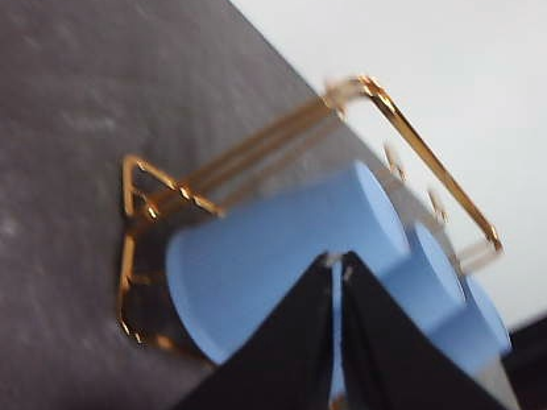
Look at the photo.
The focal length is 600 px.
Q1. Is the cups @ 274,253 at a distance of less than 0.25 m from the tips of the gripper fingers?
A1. yep

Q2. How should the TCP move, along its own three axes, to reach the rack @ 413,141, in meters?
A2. right: 0.046 m; down: 0.067 m; forward: 0.240 m

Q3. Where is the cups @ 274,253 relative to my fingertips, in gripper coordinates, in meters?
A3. left: 0.032 m; down: 0.092 m; forward: 0.153 m

